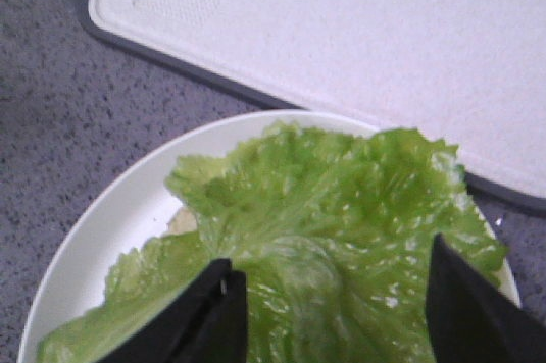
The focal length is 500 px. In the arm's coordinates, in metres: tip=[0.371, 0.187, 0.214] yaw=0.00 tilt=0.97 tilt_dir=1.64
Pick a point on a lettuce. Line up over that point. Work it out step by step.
Lettuce: at (327, 258)
Going straight down, the gripper lands at: (355, 347)
Offset right in the picture ≈ -0.008 m
Offset up in the picture ≈ 0.027 m
Picture right, in the arm's axes = (cos(yaw), sin(yaw)) = (cos(0.00), sin(0.00)) = (1.000, 0.000)
Picture up, in the arm's axes = (-sin(yaw), cos(yaw)) = (0.000, 1.000)
Move = offset right × picture right + offset up × picture up = -0.008 × (1.000, 0.000) + 0.027 × (0.000, 1.000) = (-0.008, 0.027) m
Target = tip + move = (0.371, 0.187) + (-0.008, 0.027) = (0.363, 0.214) m
Distance to move = √((-0.008)² + 0.027²) = 0.028 m
Already lined up (within 0.02 m)? 0.028 ≥ 0.02, so no
